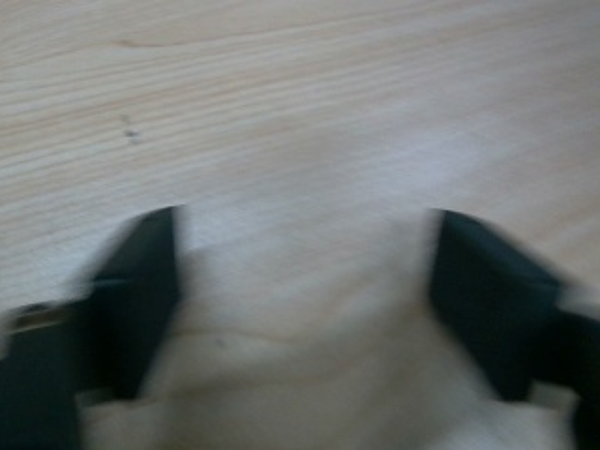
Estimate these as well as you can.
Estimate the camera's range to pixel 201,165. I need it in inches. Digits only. 4.7
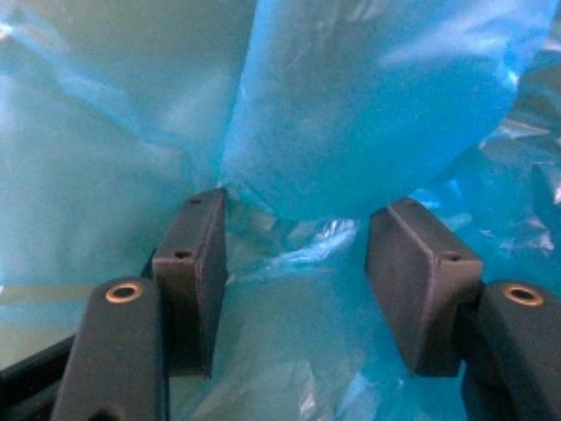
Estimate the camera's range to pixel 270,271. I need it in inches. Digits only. 5.3
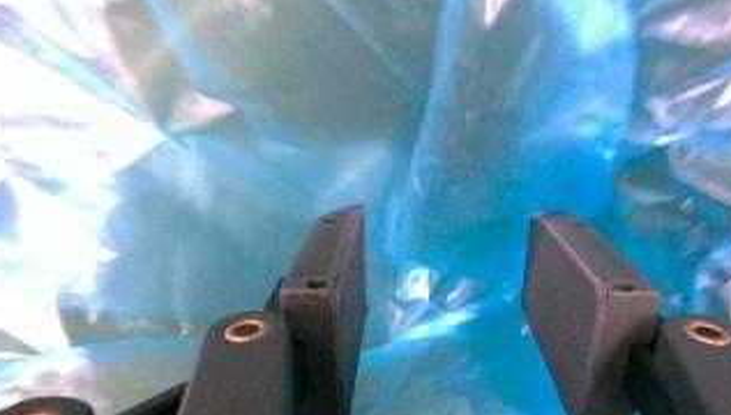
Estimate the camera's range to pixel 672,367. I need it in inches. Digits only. 2.4
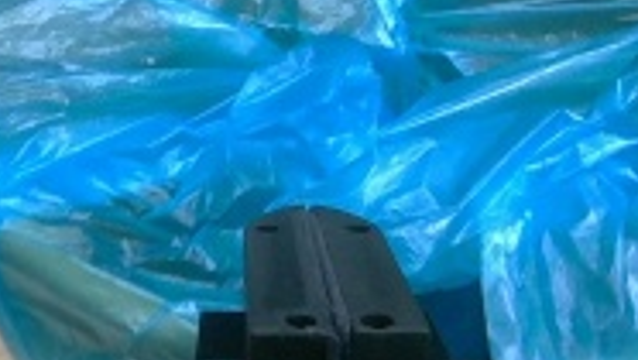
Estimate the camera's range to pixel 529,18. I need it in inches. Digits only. 9.6
